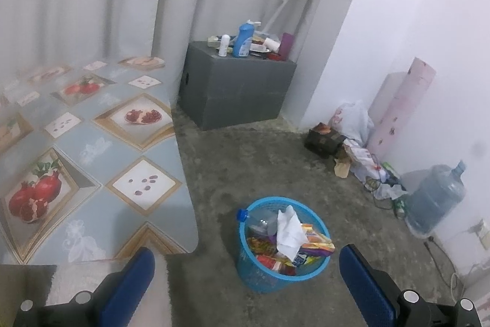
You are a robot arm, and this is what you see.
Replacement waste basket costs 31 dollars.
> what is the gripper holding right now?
nothing, the jaws are open
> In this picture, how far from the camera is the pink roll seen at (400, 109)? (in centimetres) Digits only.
108.4
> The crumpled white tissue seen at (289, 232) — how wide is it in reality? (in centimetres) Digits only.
6.7
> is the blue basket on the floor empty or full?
It's full, with trash piled up to the rim.
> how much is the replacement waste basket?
It costs 31 dollars.
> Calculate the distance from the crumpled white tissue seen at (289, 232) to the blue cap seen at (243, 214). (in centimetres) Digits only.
13.1
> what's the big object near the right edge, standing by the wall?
It's a large clear blue water jug.
